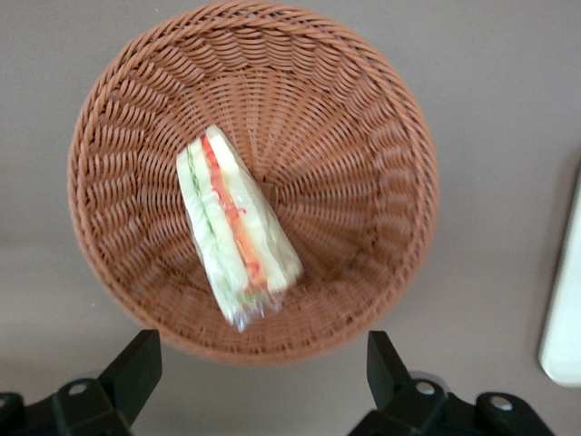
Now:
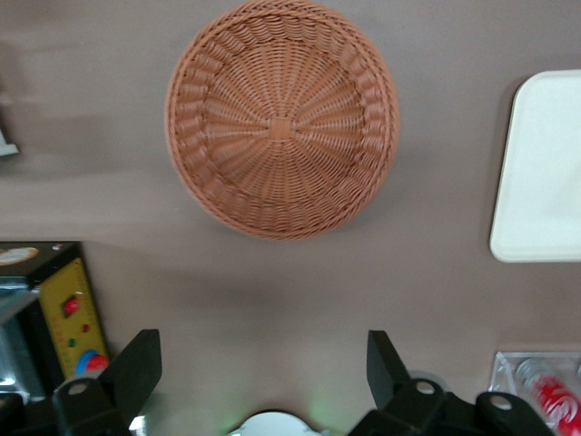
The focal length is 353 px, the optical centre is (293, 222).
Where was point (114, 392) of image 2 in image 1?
on the gripper
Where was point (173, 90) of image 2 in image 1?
[83, 134]
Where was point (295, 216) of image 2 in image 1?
[273, 325]
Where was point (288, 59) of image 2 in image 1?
[270, 97]
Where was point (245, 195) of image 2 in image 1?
[198, 290]
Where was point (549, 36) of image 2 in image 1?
out of view
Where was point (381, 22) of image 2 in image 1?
[406, 53]
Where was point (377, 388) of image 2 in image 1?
on the gripper
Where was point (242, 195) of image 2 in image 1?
[194, 290]
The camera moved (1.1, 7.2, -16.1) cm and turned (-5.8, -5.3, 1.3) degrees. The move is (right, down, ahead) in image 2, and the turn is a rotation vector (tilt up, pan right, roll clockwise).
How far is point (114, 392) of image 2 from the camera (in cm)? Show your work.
Match in image 1: it moves with the camera, so can't triangulate
Depth by eye ≈ 11.3 cm
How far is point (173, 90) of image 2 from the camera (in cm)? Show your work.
Match in image 1: (83, 134)
Lens distortion: small
Without the rotation = (83, 134) rotated by (5.8, 5.3, -1.3) degrees = (117, 105)
Parallax in x = 117 - 173 = -56 px
Pixels from centre = 117 - 293 = -176 px
Depth = (focal length * move right - pixels from centre * move ahead) / parallax = (353 * 1.1 - (-176) * (-16.1)) / (-56) = (388.3 - 2833.6) / (-56) = -2445.3 / (-56) = 43.7 cm
